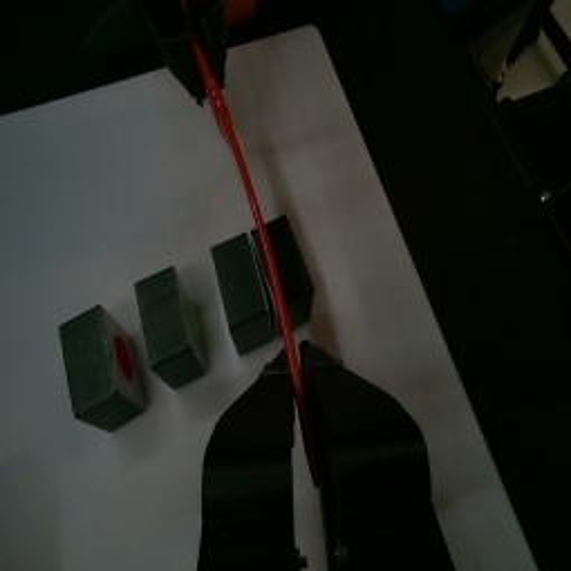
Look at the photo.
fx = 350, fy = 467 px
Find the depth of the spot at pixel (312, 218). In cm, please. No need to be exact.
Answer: Around 20 cm.
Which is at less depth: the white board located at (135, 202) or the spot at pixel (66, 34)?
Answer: The white board located at (135, 202).
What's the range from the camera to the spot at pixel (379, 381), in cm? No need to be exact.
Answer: Around 17 cm.
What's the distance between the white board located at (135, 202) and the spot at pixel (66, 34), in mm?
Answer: Around 149 mm.
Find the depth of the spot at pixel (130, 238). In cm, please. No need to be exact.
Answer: Around 20 cm.
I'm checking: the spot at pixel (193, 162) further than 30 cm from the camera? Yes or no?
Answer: No.
